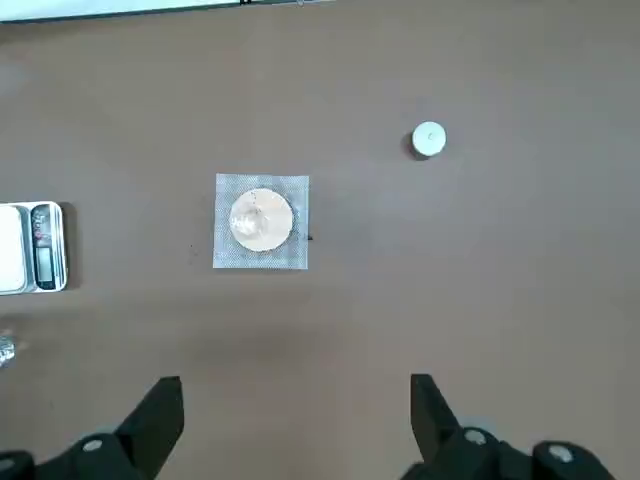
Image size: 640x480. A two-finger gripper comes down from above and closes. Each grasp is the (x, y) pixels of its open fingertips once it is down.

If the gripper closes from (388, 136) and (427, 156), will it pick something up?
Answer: No

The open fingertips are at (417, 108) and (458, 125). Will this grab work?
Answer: No

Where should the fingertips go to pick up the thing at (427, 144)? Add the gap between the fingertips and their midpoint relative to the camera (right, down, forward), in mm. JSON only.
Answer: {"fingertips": [[410, 126], [440, 158]], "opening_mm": 71, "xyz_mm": [168, -160, 625]}

